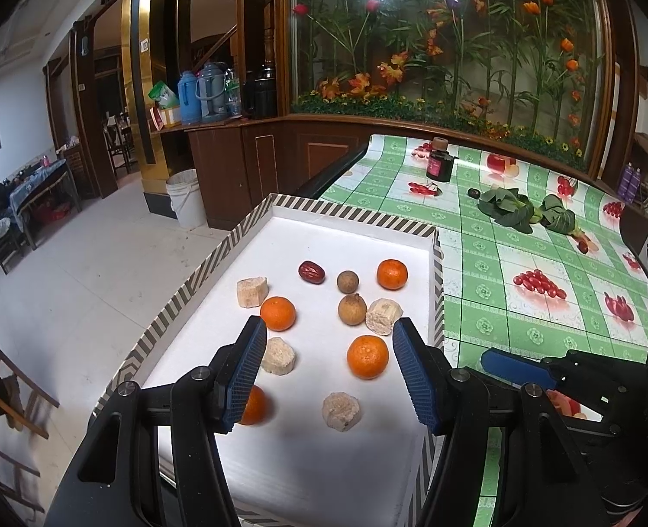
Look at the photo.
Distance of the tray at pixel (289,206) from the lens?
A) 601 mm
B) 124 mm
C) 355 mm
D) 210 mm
C
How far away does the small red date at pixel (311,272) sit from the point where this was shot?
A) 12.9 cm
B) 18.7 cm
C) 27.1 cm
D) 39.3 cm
C
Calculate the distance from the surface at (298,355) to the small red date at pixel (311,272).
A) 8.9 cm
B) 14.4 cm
A
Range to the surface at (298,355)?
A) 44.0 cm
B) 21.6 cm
B
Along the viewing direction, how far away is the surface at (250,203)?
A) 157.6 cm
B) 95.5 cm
A
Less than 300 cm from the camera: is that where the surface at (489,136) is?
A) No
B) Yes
B
